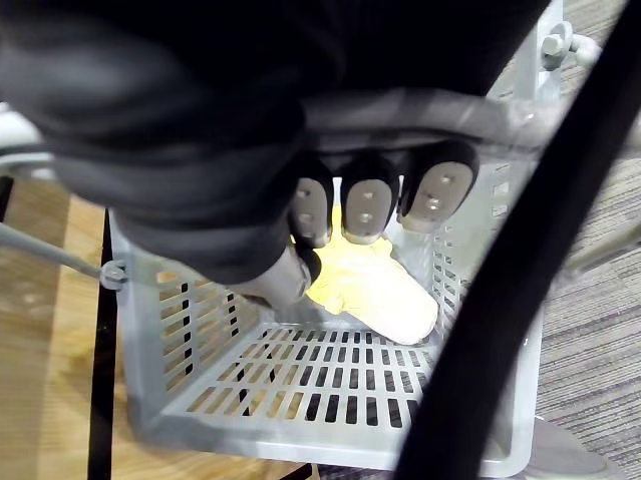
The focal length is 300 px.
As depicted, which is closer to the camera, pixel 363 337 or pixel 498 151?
pixel 498 151

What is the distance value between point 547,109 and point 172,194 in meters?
0.08

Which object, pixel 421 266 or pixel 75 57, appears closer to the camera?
pixel 75 57

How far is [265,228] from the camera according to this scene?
0.232 ft

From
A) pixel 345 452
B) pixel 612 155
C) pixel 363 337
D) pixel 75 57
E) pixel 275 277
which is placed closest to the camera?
pixel 75 57

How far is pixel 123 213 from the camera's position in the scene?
2.37 inches

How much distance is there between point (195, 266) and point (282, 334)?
290mm

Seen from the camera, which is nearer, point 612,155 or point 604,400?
point 612,155

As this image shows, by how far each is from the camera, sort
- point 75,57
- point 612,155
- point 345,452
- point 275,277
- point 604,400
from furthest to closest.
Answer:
point 604,400
point 345,452
point 275,277
point 612,155
point 75,57

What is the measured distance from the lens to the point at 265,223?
0.230 ft

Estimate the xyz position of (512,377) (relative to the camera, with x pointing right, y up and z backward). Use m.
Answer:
(0.103, -0.074, -0.163)

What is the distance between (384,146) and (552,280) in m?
0.05

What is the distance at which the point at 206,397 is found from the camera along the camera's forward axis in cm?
23.8

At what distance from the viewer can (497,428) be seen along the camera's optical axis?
0.18 meters

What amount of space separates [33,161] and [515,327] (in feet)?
0.39

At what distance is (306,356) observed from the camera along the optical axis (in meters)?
0.30

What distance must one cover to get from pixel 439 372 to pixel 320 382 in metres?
0.22

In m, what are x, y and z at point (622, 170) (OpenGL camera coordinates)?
(0.529, 0.121, -0.542)

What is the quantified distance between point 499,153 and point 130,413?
256 millimetres

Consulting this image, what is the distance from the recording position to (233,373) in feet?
0.90

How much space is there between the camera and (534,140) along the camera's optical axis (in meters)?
0.07

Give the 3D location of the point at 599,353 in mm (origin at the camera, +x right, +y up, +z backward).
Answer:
(491, -200, -533)

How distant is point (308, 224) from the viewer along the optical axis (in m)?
0.10
